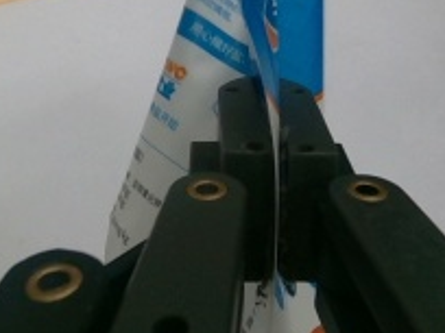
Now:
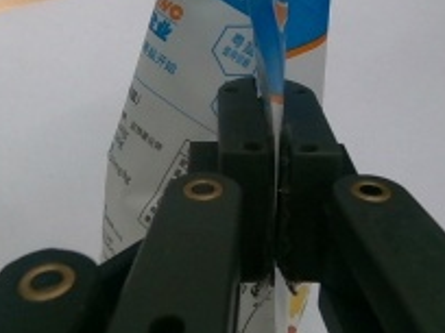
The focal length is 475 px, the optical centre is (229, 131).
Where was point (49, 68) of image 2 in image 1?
[12, 94]
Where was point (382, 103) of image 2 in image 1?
[375, 140]
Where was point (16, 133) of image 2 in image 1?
out of view
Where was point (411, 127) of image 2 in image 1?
[404, 168]
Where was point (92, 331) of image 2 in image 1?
on the gripper
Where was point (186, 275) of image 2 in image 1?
on the gripper
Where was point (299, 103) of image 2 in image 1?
on the gripper
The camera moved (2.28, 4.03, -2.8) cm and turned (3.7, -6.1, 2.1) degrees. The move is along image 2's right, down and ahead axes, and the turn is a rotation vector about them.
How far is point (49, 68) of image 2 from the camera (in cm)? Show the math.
Same point in image 1: (12, 94)
Lens distortion: small
With the camera's turn undone = (12, 94) rotated by (-3.7, 6.1, -2.1) degrees = (70, 132)
Shift in y = 132 − 68 = 64 px
Pixels from centre = 132 − 131 = 1 px
Depth = (focal length × move down − pixels from centre × move ahead) ÷ shift = (475 × 4.03 − 1 × (-2.8)) ÷ 64 = (1914.25 − (-2.8)) ÷ 64 = 1917.05 ÷ 64 = 30.0 cm
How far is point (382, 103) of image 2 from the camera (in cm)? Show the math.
Same point in image 1: (375, 140)
Lens distortion: small
With the camera's turn undone = (375, 140) rotated by (-3.7, 6.1, -2.1) degrees = (434, 165)
Shift in y = 165 − 103 = 62 px
Pixels from centre = 165 − 131 = 34 px
Depth = (focal length × move down − pixels from centre × move ahead) ÷ shift = (475 × 4.03 − 34 × (-2.8)) ÷ 62 = (1914.25 − (-95.2)) ÷ 62 = 2009.45 ÷ 62 = 32.4 cm
